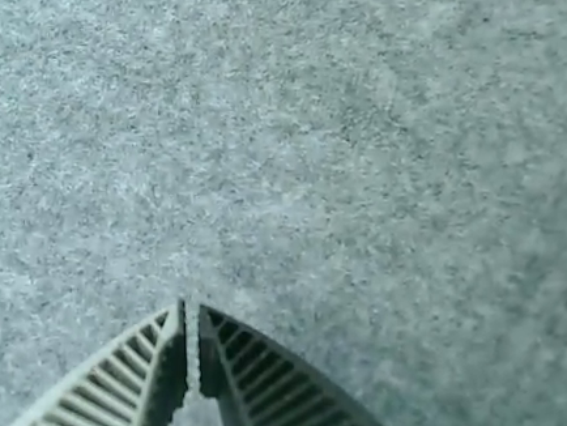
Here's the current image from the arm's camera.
Operator: Distance of point <372, 333> from camera < 26 cm?
Robot: yes
Operator: Distance of point <73, 298> from camera < 6.5 cm?
Robot: no
Operator: Distance of point <272, 82> from camera < 8.5 cm?
Robot: no
Operator: Distance of point <120, 278> from camera < 9.7 cm?
Robot: no
Operator: Distance of point <194, 103> from camera < 40 cm?
Robot: yes
Operator: Distance of point <312, 179> from camera < 13 cm?
Robot: no
Operator: What's the depth of point <389, 269> in this frame?
Robot: 15.7 cm
